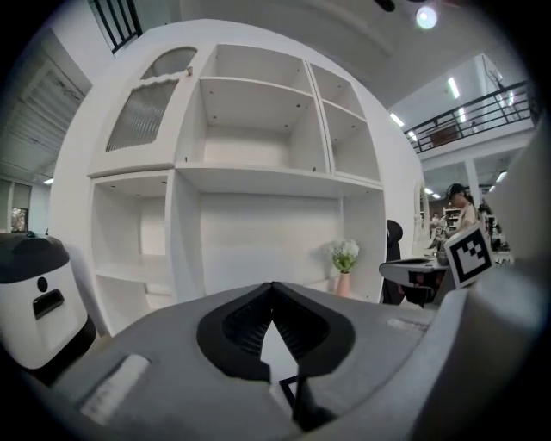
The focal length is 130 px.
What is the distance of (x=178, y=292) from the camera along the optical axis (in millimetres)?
235

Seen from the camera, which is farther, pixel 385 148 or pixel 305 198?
pixel 385 148

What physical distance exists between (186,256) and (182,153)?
26.9 centimetres

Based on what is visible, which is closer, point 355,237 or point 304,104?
point 304,104

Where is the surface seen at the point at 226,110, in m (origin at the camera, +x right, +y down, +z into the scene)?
(-0.180, -0.430, 0.413)

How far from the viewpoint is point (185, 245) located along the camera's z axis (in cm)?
31.3

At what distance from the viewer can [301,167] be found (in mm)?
485

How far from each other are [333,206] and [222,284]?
2.137ft

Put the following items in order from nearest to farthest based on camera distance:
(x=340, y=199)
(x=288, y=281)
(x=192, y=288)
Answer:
1. (x=192, y=288)
2. (x=288, y=281)
3. (x=340, y=199)

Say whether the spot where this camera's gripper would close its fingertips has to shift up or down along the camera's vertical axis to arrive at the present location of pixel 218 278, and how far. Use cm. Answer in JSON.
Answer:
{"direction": "down", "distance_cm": 19.3}

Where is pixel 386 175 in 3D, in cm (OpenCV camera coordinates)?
(94.9, -35.9, 83.9)

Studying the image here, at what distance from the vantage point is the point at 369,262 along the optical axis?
1.582 feet

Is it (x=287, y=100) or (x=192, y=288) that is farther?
(x=287, y=100)

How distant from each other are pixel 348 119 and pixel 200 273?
0.87 meters

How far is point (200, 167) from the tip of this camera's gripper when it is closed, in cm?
27.7

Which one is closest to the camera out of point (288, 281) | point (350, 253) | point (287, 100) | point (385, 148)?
point (287, 100)

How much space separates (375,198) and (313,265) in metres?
0.42

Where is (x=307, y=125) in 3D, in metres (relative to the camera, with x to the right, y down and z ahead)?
(0.133, -0.351, 0.417)

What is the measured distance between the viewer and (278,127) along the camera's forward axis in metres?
0.54

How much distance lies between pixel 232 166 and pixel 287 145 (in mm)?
425

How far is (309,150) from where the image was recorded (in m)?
0.42

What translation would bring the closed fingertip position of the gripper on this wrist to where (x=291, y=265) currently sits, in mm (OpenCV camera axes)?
(80, 163, 461)

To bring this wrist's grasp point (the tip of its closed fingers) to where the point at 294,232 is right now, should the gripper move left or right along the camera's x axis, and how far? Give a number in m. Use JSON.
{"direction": "right", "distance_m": 0.095}

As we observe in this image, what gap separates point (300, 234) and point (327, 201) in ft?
0.76

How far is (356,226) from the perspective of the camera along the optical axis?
0.57 metres

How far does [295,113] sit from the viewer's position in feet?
1.45

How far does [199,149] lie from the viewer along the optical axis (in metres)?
0.40
